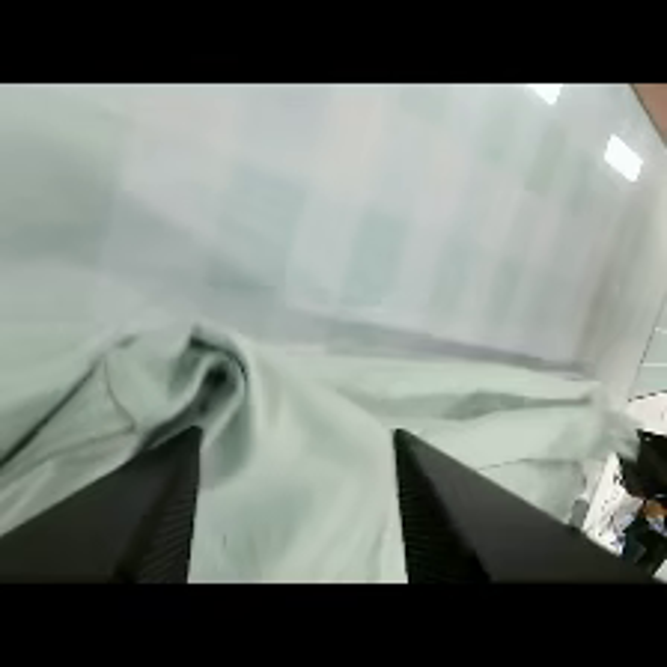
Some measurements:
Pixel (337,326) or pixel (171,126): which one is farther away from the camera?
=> pixel (337,326)
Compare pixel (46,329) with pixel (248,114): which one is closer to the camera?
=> pixel (46,329)
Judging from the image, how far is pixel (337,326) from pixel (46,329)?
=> 134 millimeters
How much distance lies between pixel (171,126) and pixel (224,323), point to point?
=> 68 millimeters
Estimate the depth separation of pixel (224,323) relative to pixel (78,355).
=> 44 millimeters
